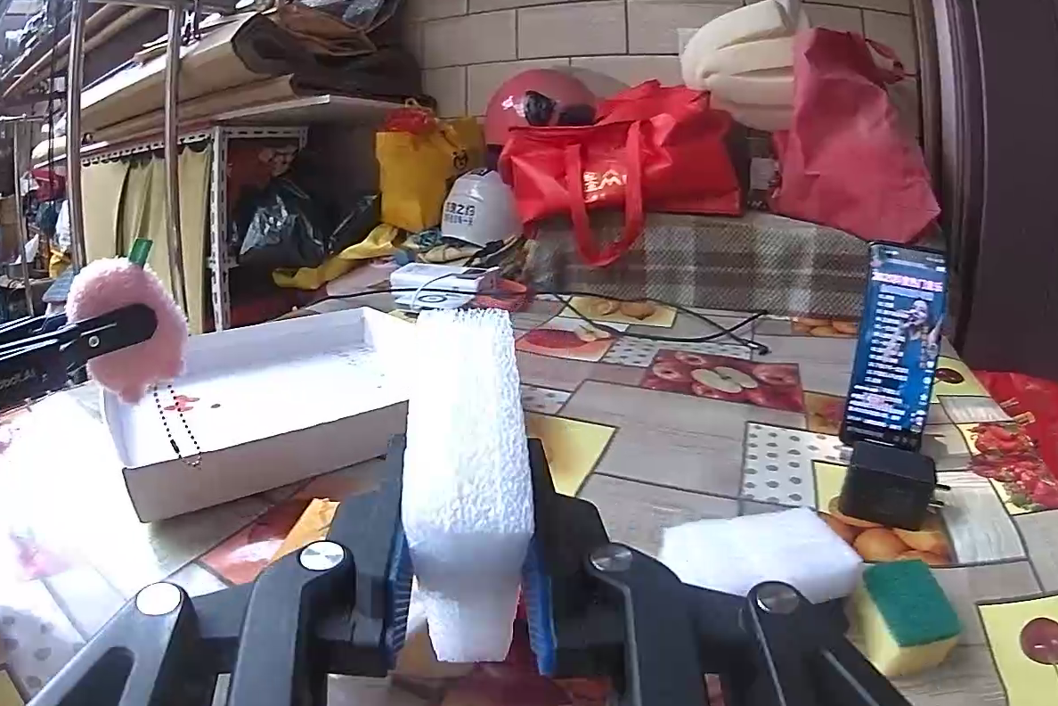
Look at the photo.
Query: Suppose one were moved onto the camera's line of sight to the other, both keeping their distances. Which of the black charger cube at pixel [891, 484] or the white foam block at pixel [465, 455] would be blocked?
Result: the black charger cube
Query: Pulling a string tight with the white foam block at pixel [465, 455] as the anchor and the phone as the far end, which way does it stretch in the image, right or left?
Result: right
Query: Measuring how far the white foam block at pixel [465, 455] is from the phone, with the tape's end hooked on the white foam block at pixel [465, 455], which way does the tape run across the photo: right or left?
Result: right
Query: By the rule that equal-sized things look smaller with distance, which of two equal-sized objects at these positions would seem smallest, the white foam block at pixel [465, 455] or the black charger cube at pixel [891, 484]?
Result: the black charger cube
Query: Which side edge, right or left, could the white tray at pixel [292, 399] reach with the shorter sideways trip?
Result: left
